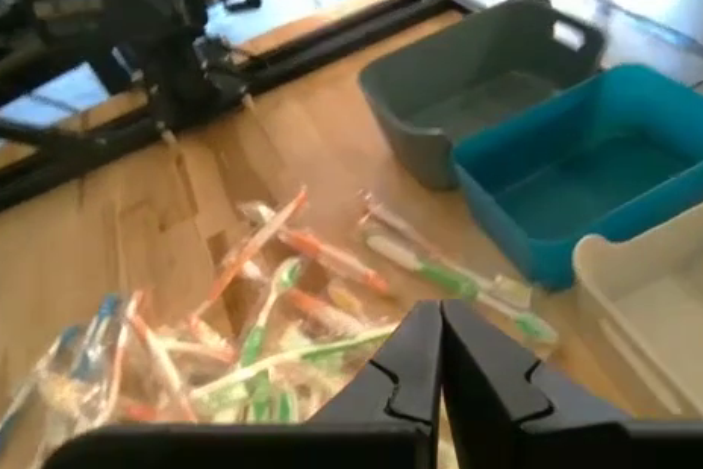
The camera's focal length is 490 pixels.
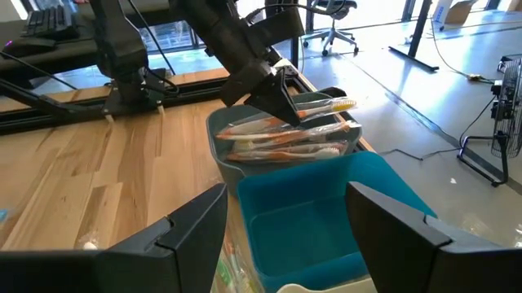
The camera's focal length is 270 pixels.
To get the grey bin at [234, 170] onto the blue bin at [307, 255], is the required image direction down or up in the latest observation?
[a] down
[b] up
[a] down
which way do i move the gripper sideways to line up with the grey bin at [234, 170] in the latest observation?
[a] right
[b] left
[b] left
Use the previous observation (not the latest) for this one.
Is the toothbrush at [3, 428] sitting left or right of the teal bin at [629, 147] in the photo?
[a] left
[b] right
[a] left
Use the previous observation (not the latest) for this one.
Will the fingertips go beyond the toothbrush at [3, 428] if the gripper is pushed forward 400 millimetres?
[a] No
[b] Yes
[b] Yes
